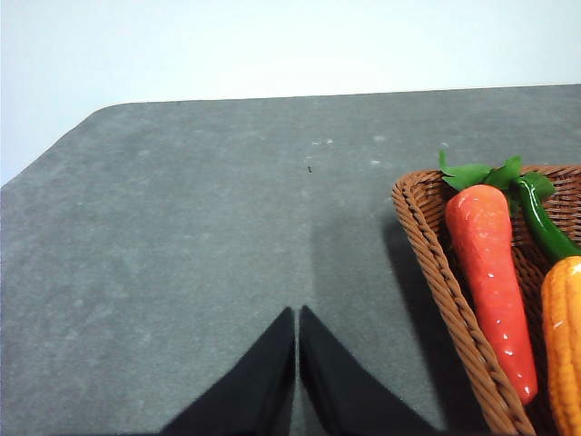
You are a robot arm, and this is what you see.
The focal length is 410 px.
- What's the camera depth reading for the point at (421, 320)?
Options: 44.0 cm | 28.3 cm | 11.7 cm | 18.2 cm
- 28.3 cm
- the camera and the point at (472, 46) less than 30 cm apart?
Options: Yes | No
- No
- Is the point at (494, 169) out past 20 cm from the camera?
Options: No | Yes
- Yes
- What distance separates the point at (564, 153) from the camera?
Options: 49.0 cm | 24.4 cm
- 49.0 cm
